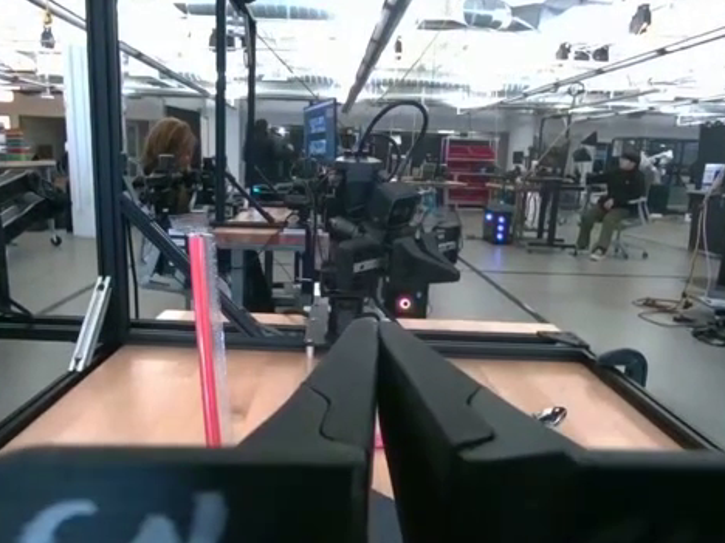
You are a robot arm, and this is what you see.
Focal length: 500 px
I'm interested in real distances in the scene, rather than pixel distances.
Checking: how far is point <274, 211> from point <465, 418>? 201.4cm
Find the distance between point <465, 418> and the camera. Roughly 6.6cm from the viewpoint.
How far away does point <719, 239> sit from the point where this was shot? Depth: 309.4cm.
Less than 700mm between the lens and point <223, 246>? No.
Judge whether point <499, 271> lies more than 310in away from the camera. No.
